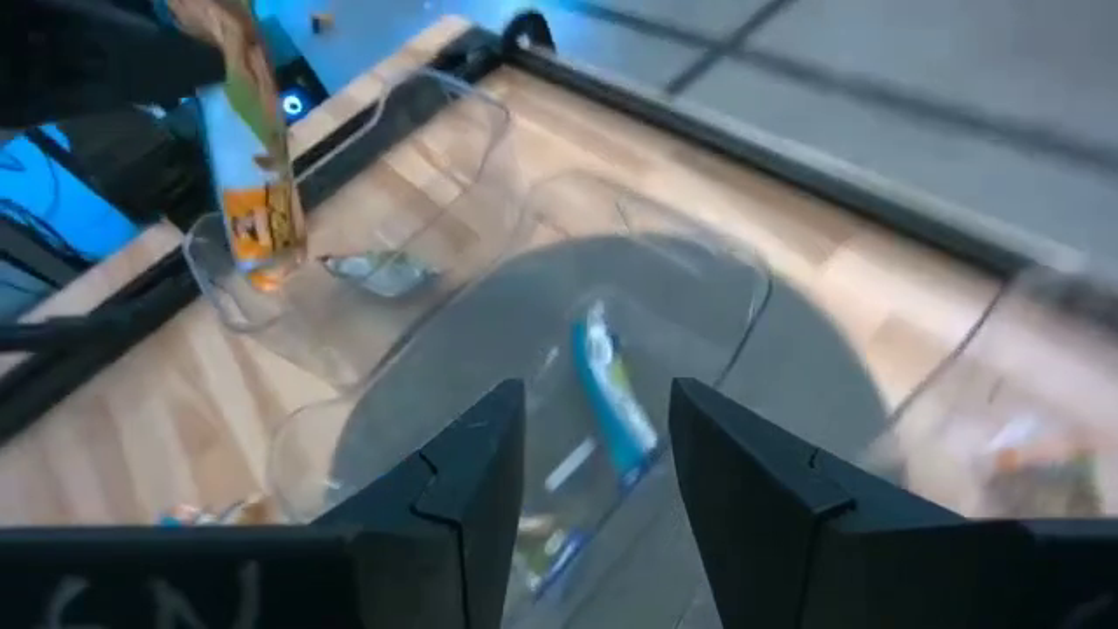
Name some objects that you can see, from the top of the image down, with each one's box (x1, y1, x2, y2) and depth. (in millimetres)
1. clear plastic bin: [183, 70, 522, 388]; 569 mm
2. clear plastic bin: [269, 173, 770, 626]; 451 mm
3. gray round mat: [335, 238, 886, 627]; 412 mm
4. clear plastic bin: [884, 267, 1118, 517]; 308 mm

